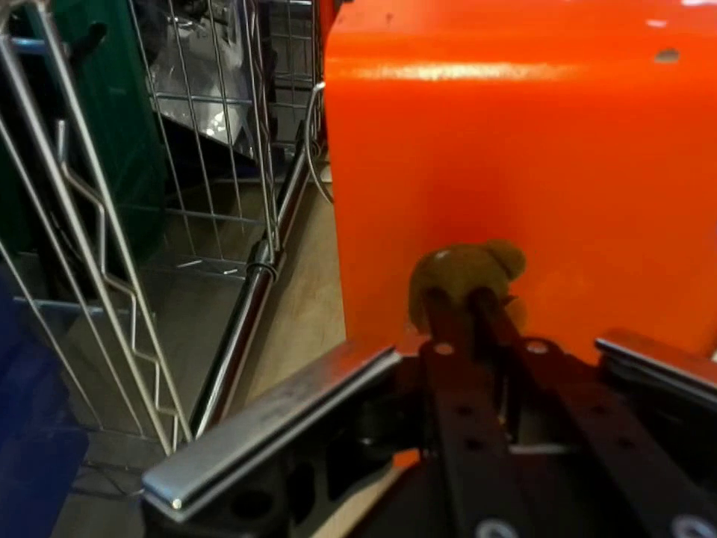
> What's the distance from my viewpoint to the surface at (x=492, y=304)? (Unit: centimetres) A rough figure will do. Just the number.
16
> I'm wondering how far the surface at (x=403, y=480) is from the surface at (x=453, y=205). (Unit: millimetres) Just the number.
109
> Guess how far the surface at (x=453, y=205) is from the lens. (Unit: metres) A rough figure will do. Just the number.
0.18
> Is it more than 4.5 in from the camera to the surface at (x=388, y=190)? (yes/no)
Yes.
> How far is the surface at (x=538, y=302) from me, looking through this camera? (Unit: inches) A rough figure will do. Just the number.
8
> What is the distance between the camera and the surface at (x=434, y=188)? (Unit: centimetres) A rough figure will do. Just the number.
18
